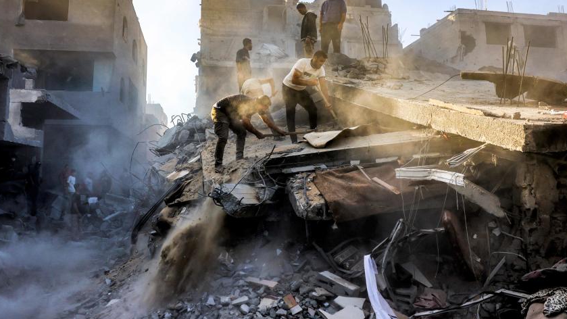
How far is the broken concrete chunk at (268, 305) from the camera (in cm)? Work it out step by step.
Edge pixels: (257, 309), (279, 298)
Real span ≈ 27.1 cm
Apparent span = √((279 − 257)² + (309 − 298)²) = 25 px
Focal length ≈ 360 px
Depth = focal length × real span / apparent span = 360 × 27.1 / 25 = 390.2 cm
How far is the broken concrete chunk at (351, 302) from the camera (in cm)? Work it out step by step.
Edge pixels: (333, 301), (364, 303)
Real span ≈ 33.9 cm
Apparent span = √((364 − 333)² + (303 − 301)²) = 31 px
Depth = focal length × real span / apparent span = 360 × 33.9 / 31 = 393.7 cm
